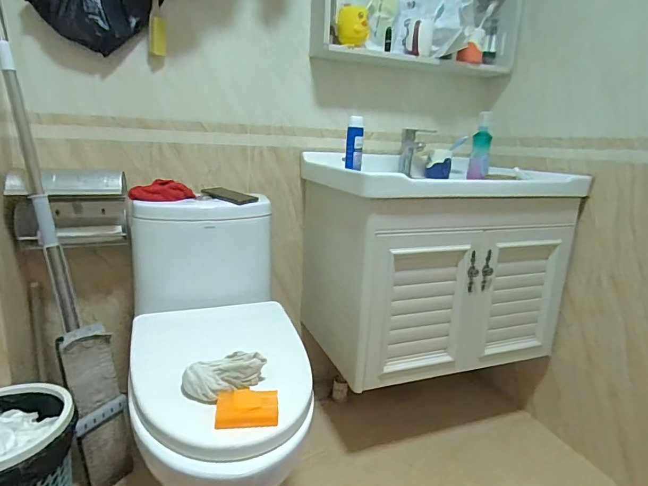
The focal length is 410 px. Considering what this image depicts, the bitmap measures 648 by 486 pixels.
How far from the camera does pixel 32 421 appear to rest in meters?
0.881

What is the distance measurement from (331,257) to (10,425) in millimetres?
790

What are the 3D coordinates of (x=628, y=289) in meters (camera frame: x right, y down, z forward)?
(0.761, 0.116, 1.028)

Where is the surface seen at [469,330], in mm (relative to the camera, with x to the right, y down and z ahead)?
(384, 231, 1086)

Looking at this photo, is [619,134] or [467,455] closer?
[619,134]

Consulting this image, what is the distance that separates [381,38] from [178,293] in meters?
0.926

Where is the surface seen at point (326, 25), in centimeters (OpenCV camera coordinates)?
(0.8, -57.7, 108.7)

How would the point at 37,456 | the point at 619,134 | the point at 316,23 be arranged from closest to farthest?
the point at 37,456 → the point at 619,134 → the point at 316,23

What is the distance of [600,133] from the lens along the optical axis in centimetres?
106.3

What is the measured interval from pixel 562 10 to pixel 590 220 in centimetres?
58.1

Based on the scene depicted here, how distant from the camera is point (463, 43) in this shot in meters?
1.150

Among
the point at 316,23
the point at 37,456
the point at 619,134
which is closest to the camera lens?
the point at 37,456

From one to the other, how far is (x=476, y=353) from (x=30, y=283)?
1177 millimetres

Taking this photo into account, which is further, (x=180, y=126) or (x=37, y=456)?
(x=180, y=126)

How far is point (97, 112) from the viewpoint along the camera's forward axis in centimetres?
103.9

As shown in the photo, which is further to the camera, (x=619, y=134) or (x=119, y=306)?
(x=119, y=306)

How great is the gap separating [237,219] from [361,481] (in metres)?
0.772

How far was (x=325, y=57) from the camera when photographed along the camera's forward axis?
46.07 inches

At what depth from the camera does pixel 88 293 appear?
1136mm

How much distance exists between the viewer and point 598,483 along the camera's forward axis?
1.062 m

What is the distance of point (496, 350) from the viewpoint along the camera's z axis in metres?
1.136

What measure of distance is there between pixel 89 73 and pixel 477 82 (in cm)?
121.6

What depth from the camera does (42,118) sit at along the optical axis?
989 millimetres
